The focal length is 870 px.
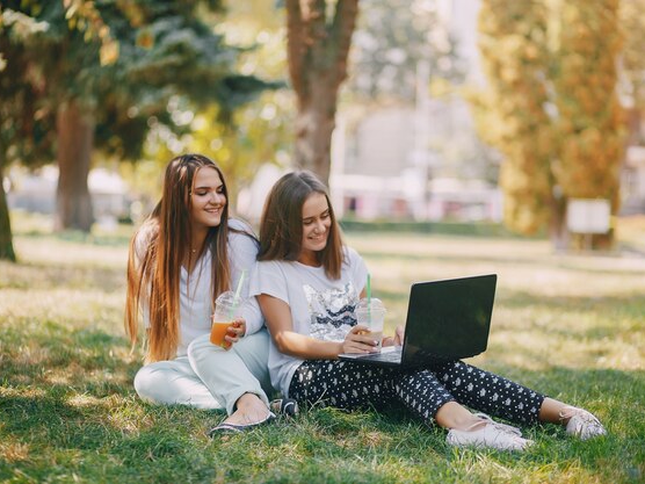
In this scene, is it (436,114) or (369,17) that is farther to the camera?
(436,114)

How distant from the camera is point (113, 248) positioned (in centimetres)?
1471

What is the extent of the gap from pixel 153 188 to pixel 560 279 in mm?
27792

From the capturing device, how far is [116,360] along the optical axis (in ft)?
17.4

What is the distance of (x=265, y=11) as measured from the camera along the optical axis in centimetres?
2827

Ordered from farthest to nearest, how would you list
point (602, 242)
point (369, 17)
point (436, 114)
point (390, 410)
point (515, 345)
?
point (436, 114)
point (369, 17)
point (602, 242)
point (515, 345)
point (390, 410)

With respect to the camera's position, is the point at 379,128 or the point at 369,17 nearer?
the point at 369,17

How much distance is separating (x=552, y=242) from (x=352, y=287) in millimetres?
19912

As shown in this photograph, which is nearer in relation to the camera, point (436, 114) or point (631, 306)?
point (631, 306)

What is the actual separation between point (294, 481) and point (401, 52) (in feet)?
132

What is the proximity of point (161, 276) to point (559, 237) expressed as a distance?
20056 mm

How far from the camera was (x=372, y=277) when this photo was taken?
11.8 metres

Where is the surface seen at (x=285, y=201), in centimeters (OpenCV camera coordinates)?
(-17, -19, 414)

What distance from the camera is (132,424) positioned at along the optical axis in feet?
12.2

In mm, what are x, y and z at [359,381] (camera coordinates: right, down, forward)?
(165, 628, 3942)

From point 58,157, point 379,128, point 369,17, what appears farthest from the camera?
point 379,128

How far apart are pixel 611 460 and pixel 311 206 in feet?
5.65

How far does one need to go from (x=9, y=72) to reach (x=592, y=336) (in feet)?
42.2

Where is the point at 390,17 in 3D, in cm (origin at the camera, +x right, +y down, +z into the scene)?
(313, -1031, 4024)

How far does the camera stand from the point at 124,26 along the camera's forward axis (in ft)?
49.7

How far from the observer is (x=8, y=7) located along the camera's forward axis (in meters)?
13.2

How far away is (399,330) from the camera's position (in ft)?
13.4

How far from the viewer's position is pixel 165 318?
14.1 feet
